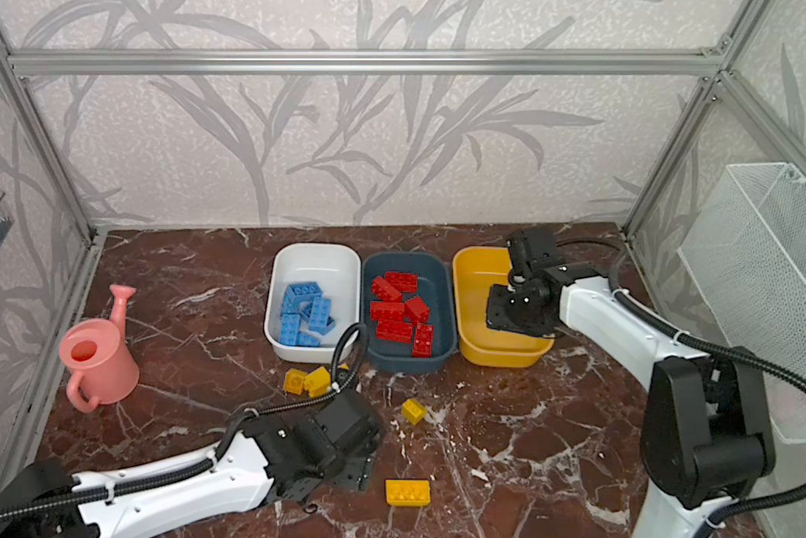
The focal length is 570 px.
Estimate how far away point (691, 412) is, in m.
0.504
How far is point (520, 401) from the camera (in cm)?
97.4
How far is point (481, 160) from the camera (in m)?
1.147
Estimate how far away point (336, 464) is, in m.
0.687
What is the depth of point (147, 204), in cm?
122.5
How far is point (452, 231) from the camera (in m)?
1.236
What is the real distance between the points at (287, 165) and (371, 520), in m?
0.675
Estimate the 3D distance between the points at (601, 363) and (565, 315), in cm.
40.9
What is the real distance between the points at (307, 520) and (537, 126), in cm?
80.9
